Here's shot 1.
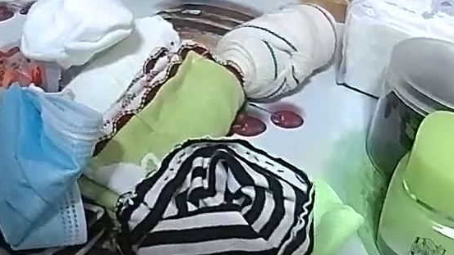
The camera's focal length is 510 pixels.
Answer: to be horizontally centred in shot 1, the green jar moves left.
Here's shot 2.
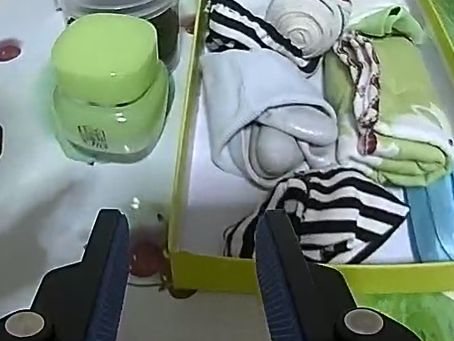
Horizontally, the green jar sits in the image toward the left.
